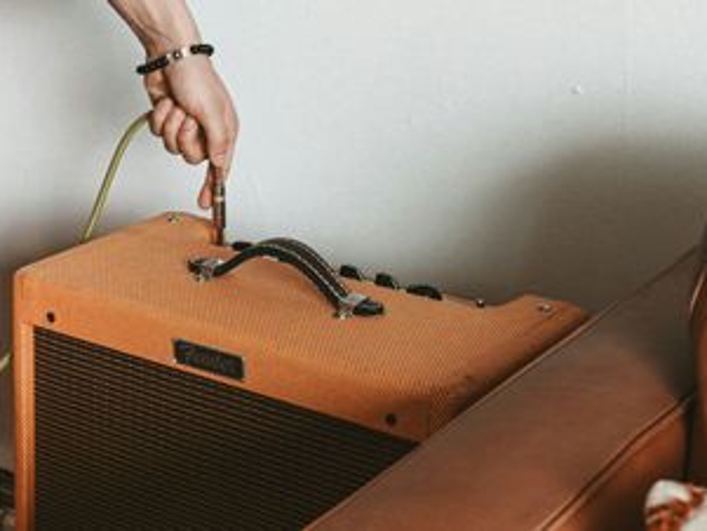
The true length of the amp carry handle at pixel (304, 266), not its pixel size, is 0.2 metres.
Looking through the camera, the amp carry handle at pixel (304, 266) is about 2.4 metres away.
